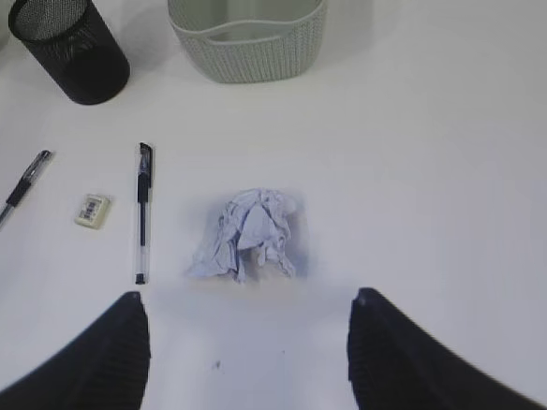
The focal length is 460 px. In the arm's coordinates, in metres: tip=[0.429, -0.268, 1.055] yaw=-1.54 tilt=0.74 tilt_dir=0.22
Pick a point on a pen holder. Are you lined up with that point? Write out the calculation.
Pen holder: pixel (65, 33)
Going straight down, the gripper lands at: (297, 333)
Gap right in the picture ≈ -0.198 m
Gap up in the picture ≈ 0.268 m
Picture right, in the arm's axes = (cos(yaw), sin(yaw)) = (cos(-1.54), sin(-1.54)) = (0.031, -1.000)
Picture up, in the arm's axes = (-sin(yaw), cos(yaw)) = (1.000, 0.031)
Move = gap right × picture right + gap up × picture up = -0.198 × (0.031, -1.000) + 0.268 × (1.000, 0.031) = (0.262, 0.206) m
Goal = tip + move = (0.429, -0.268) + (0.262, 0.206) = (0.691, -0.062) m
Length of the move = √(0.262² + 0.206²) = 0.333 m
Lined up (within 0.02 m)? 0.333 ≥ 0.02, so no
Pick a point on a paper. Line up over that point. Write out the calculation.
Paper: pixel (252, 222)
Going straight down, the gripper lands at: (297, 333)
Gap right in the picture ≈ -0.033 m
Gap up in the picture ≈ 0.090 m
Picture right, in the arm's axes = (cos(yaw), sin(yaw)) = (cos(-1.54), sin(-1.54)) = (0.031, -1.000)
Picture up, in the arm's axes = (-sin(yaw), cos(yaw)) = (1.000, 0.031)
Move = gap right × picture right + gap up × picture up = -0.033 × (0.031, -1.000) + 0.090 × (1.000, 0.031) = (0.089, 0.036) m
Goal = tip + move = (0.429, -0.268) + (0.089, 0.036) = (0.518, -0.232) m
Length of the move = √(0.089² + 0.036²) = 0.096 m
Already lined up (within 0.02 m)? 0.096 ≥ 0.02, so no
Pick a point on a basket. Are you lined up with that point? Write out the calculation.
Basket: pixel (242, 41)
Going straight down, the gripper lands at: (297, 333)
Gap right in the picture ≈ -0.037 m
Gap up in the picture ≈ 0.255 m
Picture right, in the arm's axes = (cos(yaw), sin(yaw)) = (cos(-1.54), sin(-1.54)) = (0.031, -1.000)
Picture up, in the arm's axes = (-sin(yaw), cos(yaw)) = (1.000, 0.031)
Move = gap right × picture right + gap up × picture up = -0.037 × (0.031, -1.000) + 0.255 × (1.000, 0.031) = (0.254, 0.045) m
Goal = tip + move = (0.429, -0.268) + (0.254, 0.045) = (0.683, -0.223) m
Length of the move = √(0.254² + 0.045²) = 0.258 m
Lined up (within 0.02 m)? 0.258 ≥ 0.02, so no
